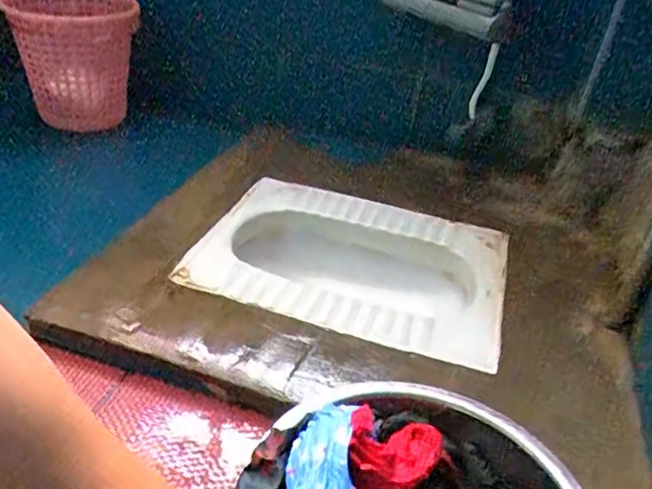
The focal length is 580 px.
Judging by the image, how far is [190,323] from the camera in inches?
32.33

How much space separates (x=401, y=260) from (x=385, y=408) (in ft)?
1.337

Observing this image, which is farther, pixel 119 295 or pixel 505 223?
pixel 505 223

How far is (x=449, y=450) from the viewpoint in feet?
2.032

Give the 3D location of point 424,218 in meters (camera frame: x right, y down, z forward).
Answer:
(0.185, -0.049, 1.094)

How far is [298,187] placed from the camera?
114.8 cm

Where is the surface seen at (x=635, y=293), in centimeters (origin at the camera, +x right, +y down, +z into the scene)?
(44.3, 7.0, 83.3)

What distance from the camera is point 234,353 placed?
0.790 m

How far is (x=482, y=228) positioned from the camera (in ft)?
3.560

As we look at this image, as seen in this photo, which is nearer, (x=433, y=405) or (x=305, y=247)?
(x=433, y=405)

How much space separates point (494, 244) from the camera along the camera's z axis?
105.7 cm

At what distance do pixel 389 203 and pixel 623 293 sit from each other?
1.425 feet

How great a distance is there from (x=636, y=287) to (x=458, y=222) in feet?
1.117

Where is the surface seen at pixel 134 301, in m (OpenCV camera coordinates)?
(-0.275, 0.081, 0.835)

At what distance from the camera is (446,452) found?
61.7 cm

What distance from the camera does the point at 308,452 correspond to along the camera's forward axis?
522 mm

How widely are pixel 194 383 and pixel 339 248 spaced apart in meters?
0.425

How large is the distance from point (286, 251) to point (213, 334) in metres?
0.331

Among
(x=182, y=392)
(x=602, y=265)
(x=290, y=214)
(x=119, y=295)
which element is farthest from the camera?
(x=290, y=214)

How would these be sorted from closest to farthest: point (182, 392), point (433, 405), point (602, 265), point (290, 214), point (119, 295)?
point (433, 405), point (182, 392), point (119, 295), point (602, 265), point (290, 214)

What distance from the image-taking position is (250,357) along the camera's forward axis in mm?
784

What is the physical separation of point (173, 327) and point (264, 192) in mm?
379

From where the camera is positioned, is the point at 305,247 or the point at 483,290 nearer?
the point at 483,290
